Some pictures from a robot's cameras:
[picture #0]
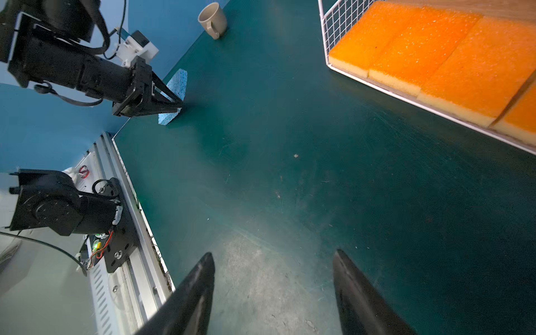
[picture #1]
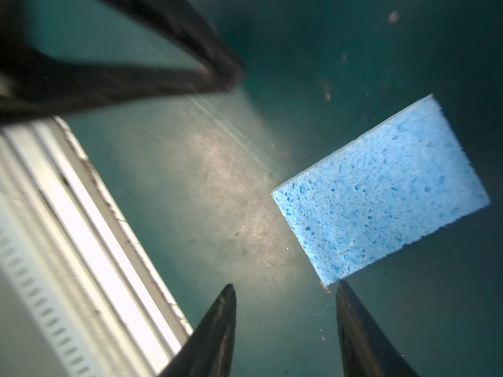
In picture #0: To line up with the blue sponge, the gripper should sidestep left.
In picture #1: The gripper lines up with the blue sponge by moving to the right.
